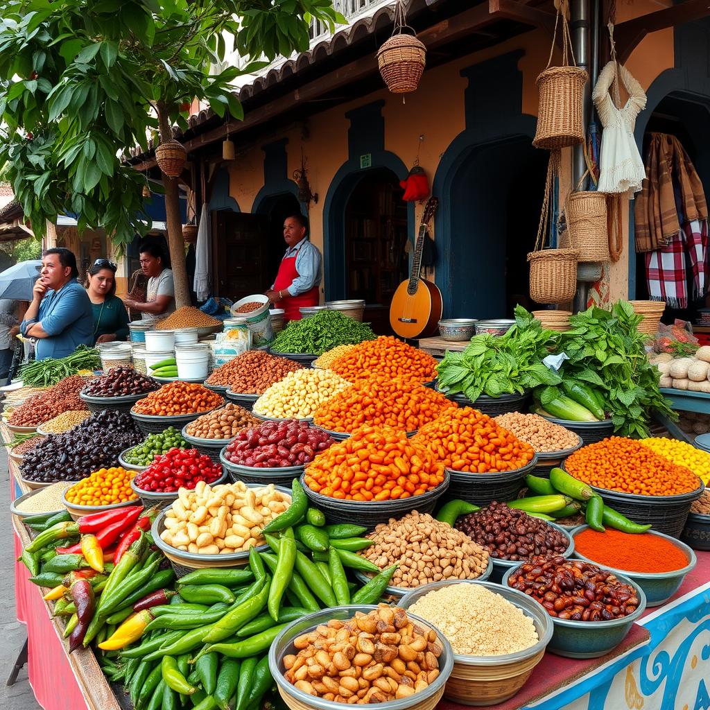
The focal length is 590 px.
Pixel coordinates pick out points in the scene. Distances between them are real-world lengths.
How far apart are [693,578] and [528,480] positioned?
68 cm

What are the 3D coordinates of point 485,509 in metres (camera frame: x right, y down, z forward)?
(0.50, 0.60, 2.27)

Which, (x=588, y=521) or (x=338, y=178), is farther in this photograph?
(x=338, y=178)

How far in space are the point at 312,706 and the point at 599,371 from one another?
8.81 ft

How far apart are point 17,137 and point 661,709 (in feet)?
17.8

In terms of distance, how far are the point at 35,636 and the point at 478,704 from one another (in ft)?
7.28

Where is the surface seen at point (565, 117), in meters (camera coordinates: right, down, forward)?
(1.31, -1.47, 3.65)

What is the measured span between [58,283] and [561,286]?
4062mm

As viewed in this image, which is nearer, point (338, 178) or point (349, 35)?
point (349, 35)

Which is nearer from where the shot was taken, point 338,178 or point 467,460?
point 467,460

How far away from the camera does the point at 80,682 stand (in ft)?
5.75

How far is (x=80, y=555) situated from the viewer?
2.19m

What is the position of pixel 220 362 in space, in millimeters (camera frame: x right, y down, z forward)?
(-945, 51, 4121)

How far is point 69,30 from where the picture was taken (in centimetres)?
330

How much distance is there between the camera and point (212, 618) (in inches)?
65.8

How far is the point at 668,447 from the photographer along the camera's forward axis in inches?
114

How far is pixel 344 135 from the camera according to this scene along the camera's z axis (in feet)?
22.4

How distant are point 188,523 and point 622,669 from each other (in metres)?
1.39

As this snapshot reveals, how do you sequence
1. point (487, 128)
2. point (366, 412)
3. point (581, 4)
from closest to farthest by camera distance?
1. point (366, 412)
2. point (581, 4)
3. point (487, 128)

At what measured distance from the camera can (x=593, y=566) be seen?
6.01 ft

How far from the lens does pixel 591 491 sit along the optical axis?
234cm

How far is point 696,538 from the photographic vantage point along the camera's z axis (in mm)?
2416

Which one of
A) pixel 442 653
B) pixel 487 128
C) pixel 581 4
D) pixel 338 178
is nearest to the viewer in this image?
pixel 442 653
